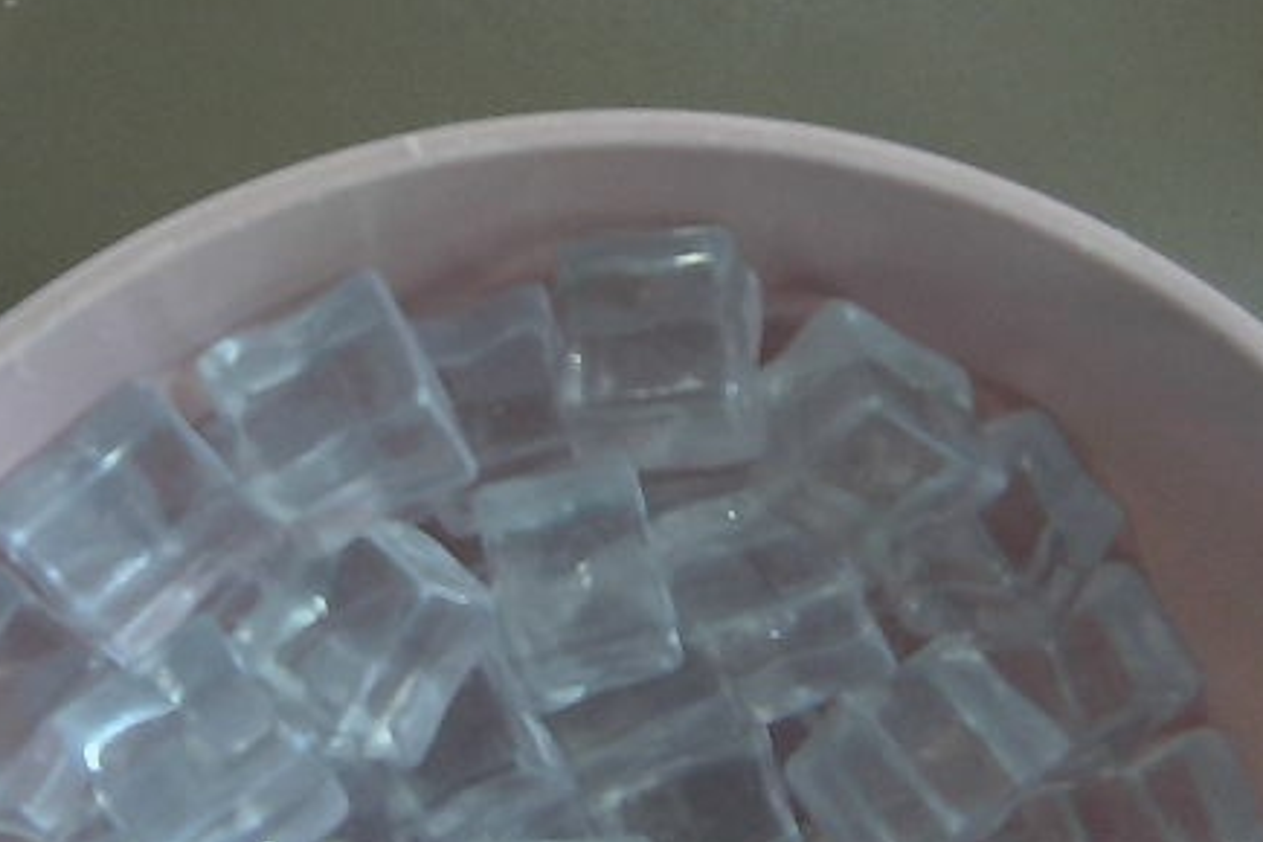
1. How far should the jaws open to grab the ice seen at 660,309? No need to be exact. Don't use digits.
Two centimetres
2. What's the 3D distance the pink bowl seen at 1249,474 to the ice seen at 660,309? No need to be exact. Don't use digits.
Seven centimetres
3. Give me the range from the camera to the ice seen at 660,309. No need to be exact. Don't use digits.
Sixteen centimetres
